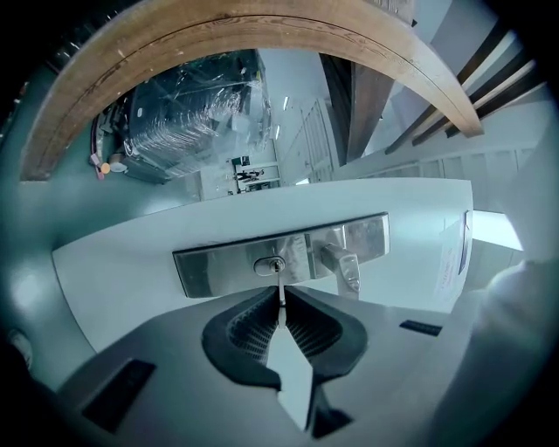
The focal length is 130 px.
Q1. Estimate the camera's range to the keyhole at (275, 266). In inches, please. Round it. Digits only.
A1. 6

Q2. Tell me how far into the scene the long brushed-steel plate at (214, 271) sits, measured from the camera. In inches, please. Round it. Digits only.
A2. 6

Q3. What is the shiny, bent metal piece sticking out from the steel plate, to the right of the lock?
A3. A door handle

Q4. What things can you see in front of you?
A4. A white door with a steel plate, a handle and a lock with a key in it, a curved wooden piece, wooden beams, and a bulky load wrapped in clear plastic.

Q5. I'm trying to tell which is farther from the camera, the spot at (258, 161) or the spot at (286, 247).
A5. spot at (258, 161)

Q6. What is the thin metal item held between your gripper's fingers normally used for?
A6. Opening and closing a lock

